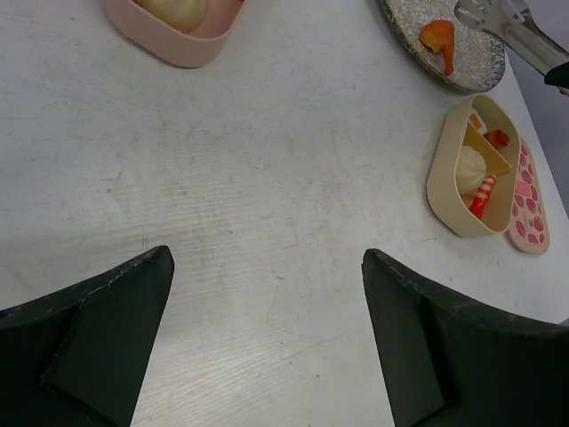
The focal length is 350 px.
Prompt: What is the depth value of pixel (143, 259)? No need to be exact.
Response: Its depth is about 0.13 metres.

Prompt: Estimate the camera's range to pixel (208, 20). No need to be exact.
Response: Depth: 0.32 metres.

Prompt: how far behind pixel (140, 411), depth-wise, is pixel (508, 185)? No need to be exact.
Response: Around 0.21 metres deeper.

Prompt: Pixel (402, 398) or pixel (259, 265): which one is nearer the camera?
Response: The closer one is pixel (402, 398).

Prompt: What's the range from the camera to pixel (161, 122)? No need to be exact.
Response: Depth: 0.28 metres.

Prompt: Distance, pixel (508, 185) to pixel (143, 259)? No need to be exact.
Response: They're about 0.46 metres apart.

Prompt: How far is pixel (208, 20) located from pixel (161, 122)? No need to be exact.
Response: Looks like 0.12 metres.

